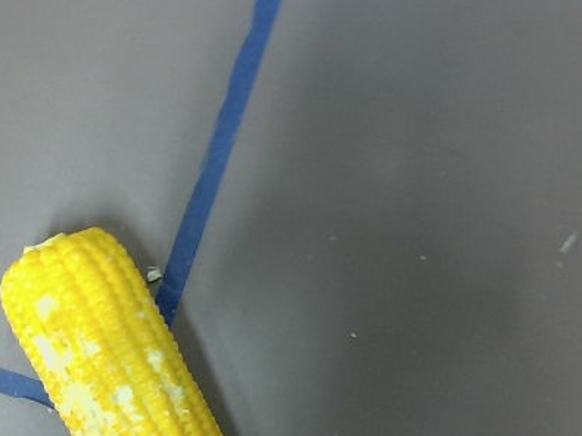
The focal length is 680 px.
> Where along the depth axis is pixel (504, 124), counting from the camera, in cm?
30.1 cm
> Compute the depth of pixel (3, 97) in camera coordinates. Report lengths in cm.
28.1 cm
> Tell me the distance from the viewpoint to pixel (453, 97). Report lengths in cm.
29.9 cm
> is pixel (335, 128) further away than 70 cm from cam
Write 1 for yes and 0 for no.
0
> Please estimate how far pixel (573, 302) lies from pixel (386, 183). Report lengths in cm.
10.0 cm
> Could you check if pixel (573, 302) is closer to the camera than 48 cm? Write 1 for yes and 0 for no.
1
